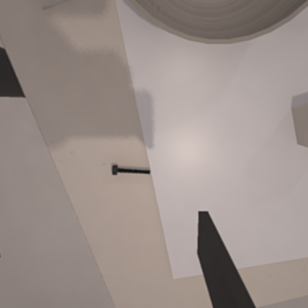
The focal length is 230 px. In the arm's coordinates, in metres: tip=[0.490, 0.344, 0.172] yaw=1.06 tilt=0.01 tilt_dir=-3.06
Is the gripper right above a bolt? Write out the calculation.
Bolt: at (130, 171)
Where the gripper would land: (126, 163)
Gap right in the image ≈ 0.004 m
Gap up in the image ≈ -0.006 m
Image right, in the arm's axes = (cos(yaw), sin(yaw)) = (cos(1.06), sin(1.06)) = (0.489, 0.872)
Image up, in the arm's axes = (-sin(yaw), cos(yaw)) = (-0.872, 0.489)
Move = gap right * image right + gap up * image up = 0.004 * (0.489, 0.872) + (-0.006) * (-0.872, 0.489) = (0.007, 0.001) m
Goal = tip + move = (0.490, 0.344) + (0.007, 0.001) = (0.497, 0.345) m
Length of the move = sqrt(0.007^2 + 0.001^2) = 0.007 m
Lined up (within 0.02 m)? 0.007 < 0.02, so yes
